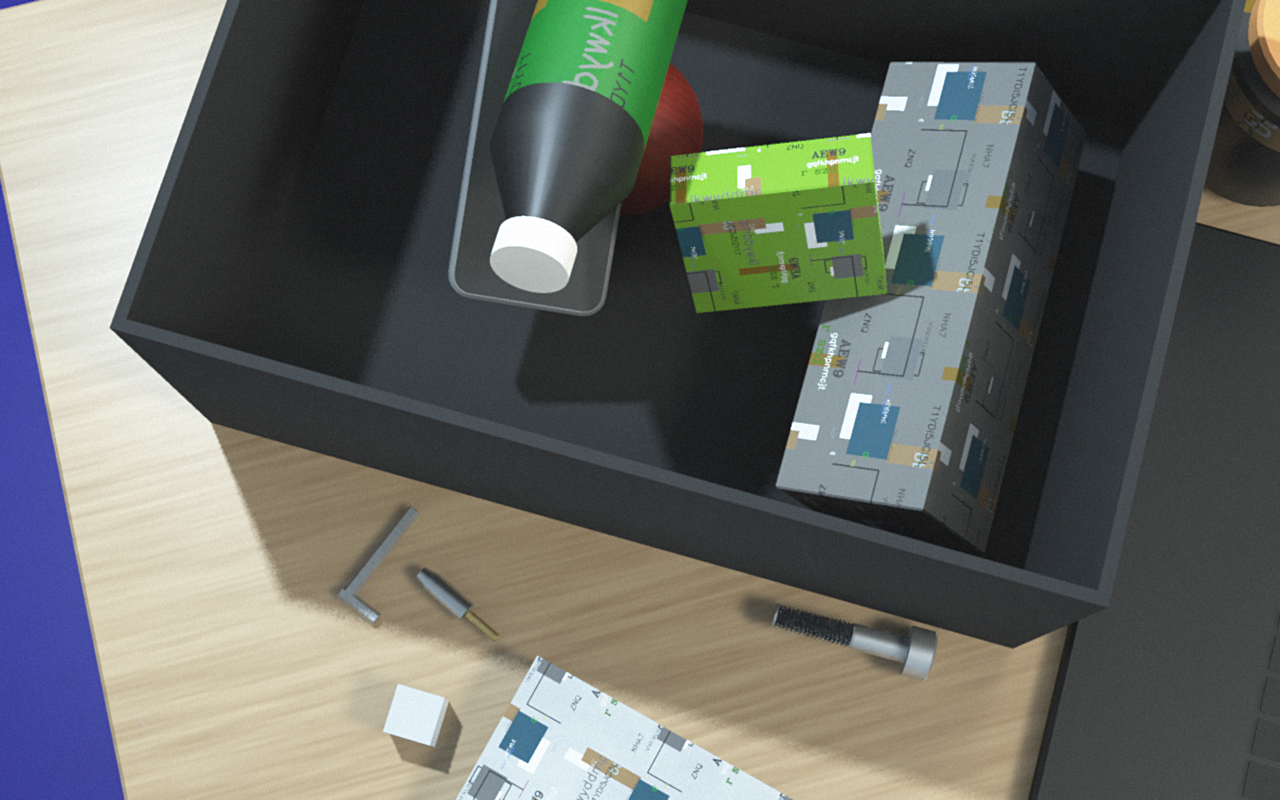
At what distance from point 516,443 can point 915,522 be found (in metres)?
0.189

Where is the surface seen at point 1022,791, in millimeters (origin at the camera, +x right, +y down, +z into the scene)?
(169, 173, 818)

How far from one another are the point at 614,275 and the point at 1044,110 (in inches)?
8.23

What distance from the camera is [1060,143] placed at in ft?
2.689

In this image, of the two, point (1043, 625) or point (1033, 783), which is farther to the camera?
point (1033, 783)

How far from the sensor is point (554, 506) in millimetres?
805

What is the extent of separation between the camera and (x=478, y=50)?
0.890 metres

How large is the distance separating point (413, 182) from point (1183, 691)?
0.421m

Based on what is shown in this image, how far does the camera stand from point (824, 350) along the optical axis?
0.796 metres

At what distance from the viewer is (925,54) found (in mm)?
866

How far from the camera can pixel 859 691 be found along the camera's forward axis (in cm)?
82.7

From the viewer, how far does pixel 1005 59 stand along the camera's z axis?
0.848 meters

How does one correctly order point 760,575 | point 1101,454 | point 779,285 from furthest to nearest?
point 760,575
point 779,285
point 1101,454

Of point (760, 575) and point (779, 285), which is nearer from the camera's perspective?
point (779, 285)

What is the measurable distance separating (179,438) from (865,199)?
1.107 feet

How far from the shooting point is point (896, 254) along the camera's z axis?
79.3 centimetres

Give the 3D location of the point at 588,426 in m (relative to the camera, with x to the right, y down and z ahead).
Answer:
(-0.024, 0.012, 0.850)
